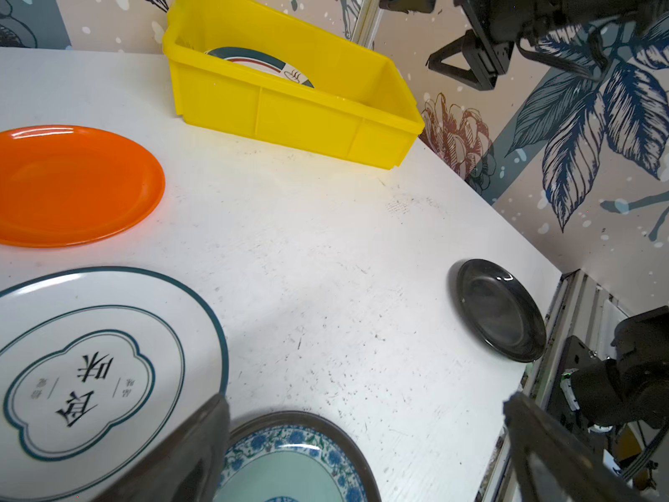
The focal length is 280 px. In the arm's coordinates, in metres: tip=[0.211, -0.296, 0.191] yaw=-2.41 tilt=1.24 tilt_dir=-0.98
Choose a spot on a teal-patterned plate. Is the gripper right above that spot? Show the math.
Teal-patterned plate: at (296, 461)
Where the gripper would land: (275, 470)
Error right in the picture ~ 0.015 m
Error up in the picture ~ 0.006 m
Picture right, in the arm's axes = (cos(yaw), sin(yaw)) = (cos(-2.41), sin(-2.41)) = (-0.744, -0.668)
Picture up, in the arm's axes = (-sin(yaw), cos(yaw)) = (0.668, -0.744)
Move = error right * picture right + error up * picture up = 0.015 * (-0.744, -0.668) + 0.006 * (0.668, -0.744) = (-0.007, -0.014) m
Goal = tip + move = (0.211, -0.296) + (-0.007, -0.014) = (0.204, -0.310) m
Distance to move = sqrt((-0.007)**2 + (-0.014)**2) = 0.016 m
Lined up (within 0.02 m)? 0.016 < 0.02, so yes
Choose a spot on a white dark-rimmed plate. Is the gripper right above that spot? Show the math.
White dark-rimmed plate: at (75, 368)
Where the gripper would land: (275, 470)
Error right in the picture ~ -0.153 m
Error up in the picture ~ 0.049 m
Picture right, in the arm's axes = (cos(yaw), sin(yaw)) = (cos(-2.41), sin(-2.41)) = (-0.744, -0.668)
Picture up, in the arm's axes = (-sin(yaw), cos(yaw)) = (0.668, -0.744)
Move = error right * picture right + error up * picture up = -0.153 * (-0.744, -0.668) + 0.049 * (0.668, -0.744) = (0.147, 0.066) m
Goal = tip + move = (0.211, -0.296) + (0.147, 0.066) = (0.358, -0.230) m
Distance to move = sqrt(0.147**2 + 0.066**2) = 0.161 m
Lined up (within 0.02 m)? 0.161 >= 0.02, so no
